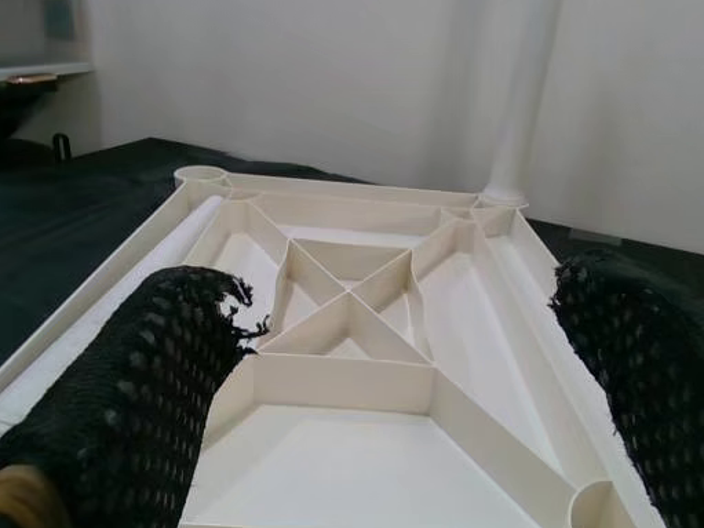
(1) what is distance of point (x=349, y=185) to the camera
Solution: 0.598 m.
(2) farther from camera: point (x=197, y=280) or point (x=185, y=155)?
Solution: Point (x=185, y=155).
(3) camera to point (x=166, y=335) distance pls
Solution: 0.075 m.
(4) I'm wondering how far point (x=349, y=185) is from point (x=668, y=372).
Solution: 0.537 m.
